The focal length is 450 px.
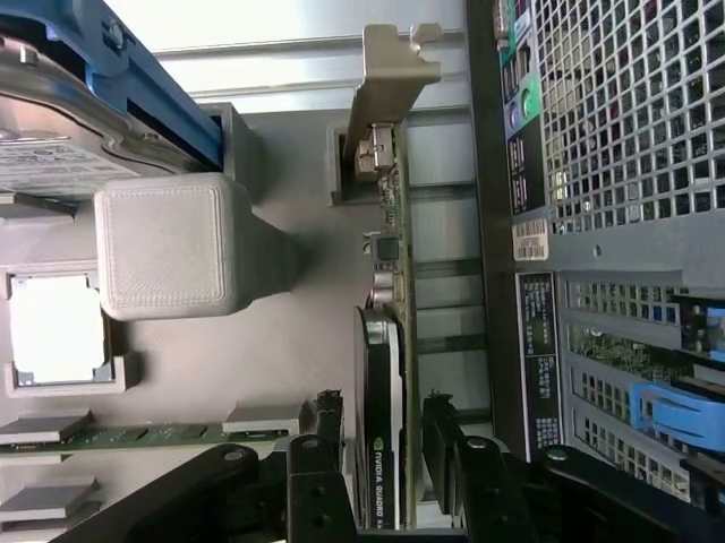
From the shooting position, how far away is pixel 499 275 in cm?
21.7

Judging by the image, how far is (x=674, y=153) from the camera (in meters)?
0.106

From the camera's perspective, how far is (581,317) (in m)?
0.195

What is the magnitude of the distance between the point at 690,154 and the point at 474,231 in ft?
0.430

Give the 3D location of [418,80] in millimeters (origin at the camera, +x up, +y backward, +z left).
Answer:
(48, -109, -14)

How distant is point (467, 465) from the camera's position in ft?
0.311

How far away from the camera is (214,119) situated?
188mm

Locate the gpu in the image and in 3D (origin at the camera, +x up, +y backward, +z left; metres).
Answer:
(385, 338), at (-0.021, -0.154, -0.008)

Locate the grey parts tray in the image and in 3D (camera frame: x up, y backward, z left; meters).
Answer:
(295, 338), at (-0.032, -0.228, 0.034)

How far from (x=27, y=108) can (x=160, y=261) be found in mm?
53

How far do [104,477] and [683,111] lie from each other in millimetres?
281

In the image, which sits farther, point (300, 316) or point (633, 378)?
point (300, 316)

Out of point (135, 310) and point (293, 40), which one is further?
point (293, 40)

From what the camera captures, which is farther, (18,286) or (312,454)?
(18,286)

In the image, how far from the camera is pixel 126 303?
0.285 ft

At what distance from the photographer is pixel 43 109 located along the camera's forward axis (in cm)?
10.1

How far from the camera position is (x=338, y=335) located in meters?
0.229

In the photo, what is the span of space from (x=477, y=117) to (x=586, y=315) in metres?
0.105

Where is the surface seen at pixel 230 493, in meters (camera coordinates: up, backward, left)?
(-0.044, -0.091, 0.027)
